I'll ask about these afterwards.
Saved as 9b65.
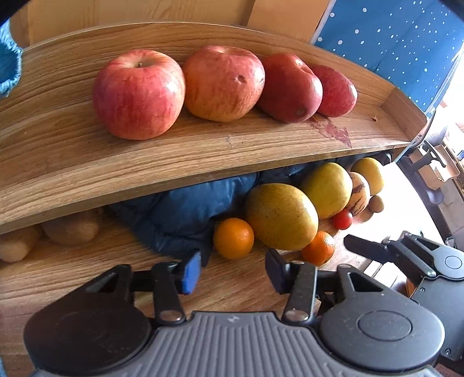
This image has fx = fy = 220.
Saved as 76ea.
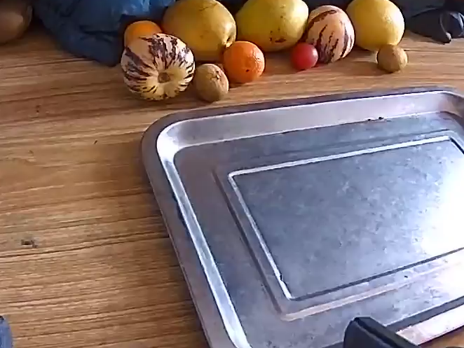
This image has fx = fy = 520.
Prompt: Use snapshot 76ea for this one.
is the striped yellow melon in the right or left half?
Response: Left.

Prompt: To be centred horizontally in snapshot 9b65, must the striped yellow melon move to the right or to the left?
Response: Left.

